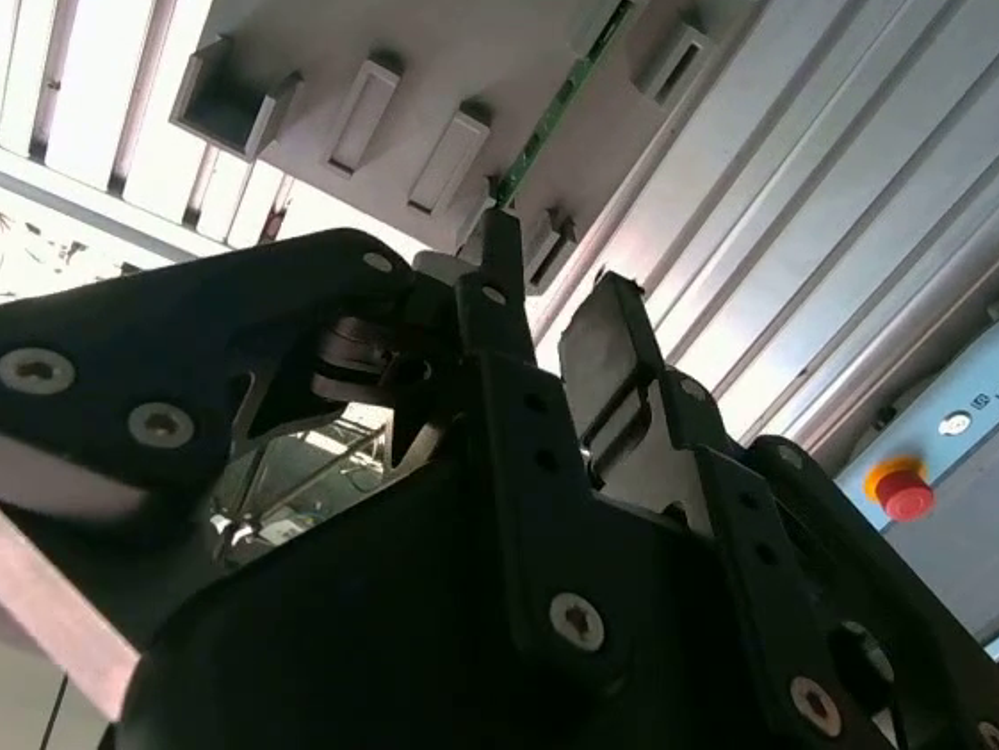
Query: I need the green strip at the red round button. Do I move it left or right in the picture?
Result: Right
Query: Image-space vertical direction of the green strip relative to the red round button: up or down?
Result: Up
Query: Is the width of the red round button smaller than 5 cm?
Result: Yes
